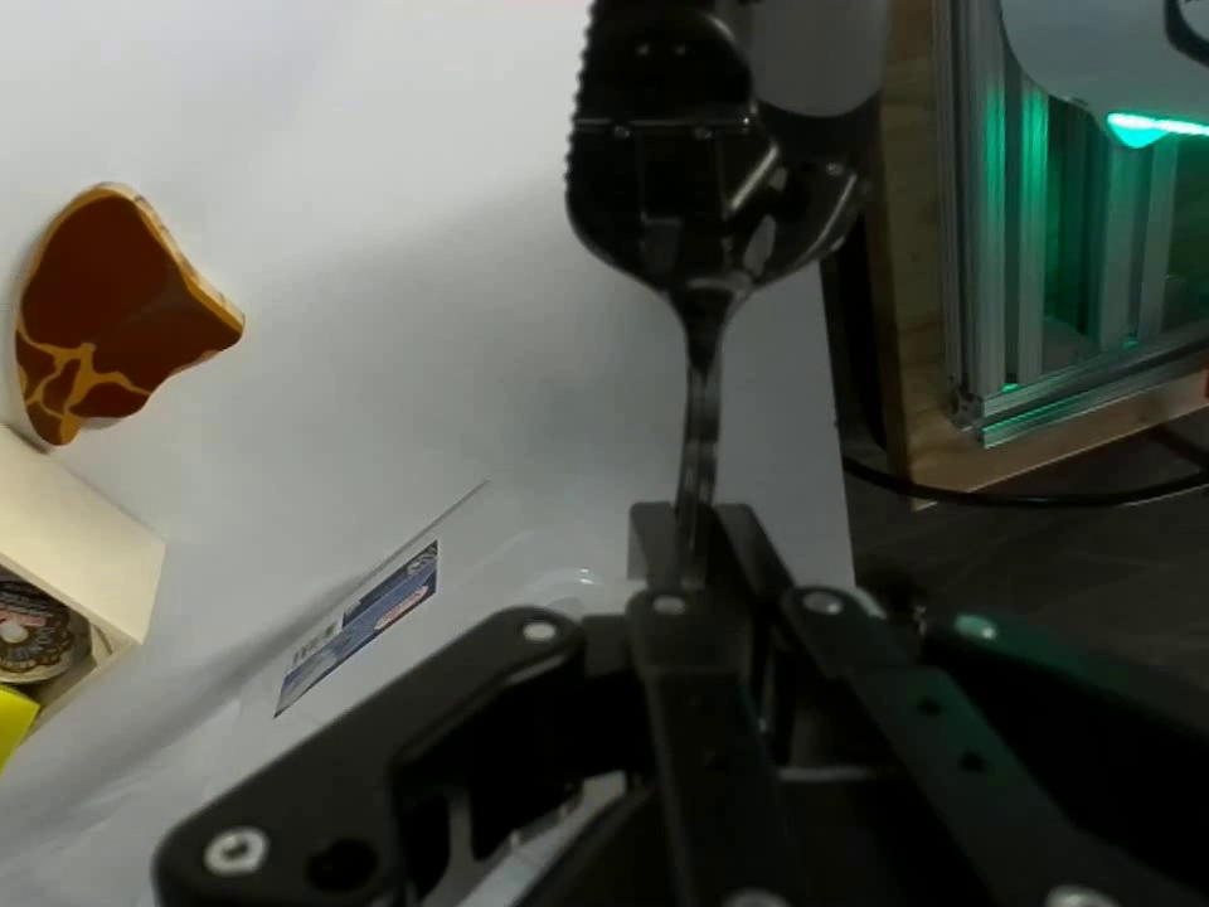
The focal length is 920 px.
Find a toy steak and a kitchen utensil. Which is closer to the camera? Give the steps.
Toy steak: pixel (110, 302), depth ≈ 30.5 cm
Kitchen utensil: pixel (664, 165), depth ≈ 14.9 cm
Compare the depths: 14.9 < 30.5
Closer to the camera: kitchen utensil
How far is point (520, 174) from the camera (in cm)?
32.2
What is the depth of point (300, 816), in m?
0.09
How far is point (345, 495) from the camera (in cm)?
37.0
